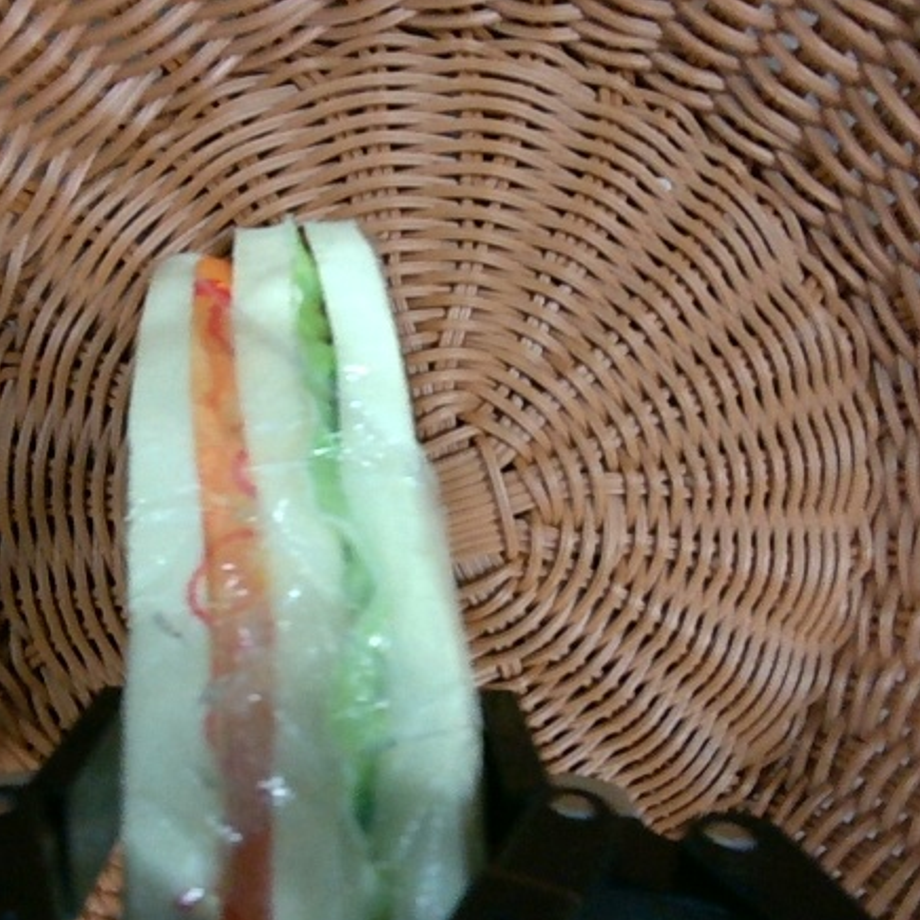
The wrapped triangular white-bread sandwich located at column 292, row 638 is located 0.044 metres from the end effector's fingertips.
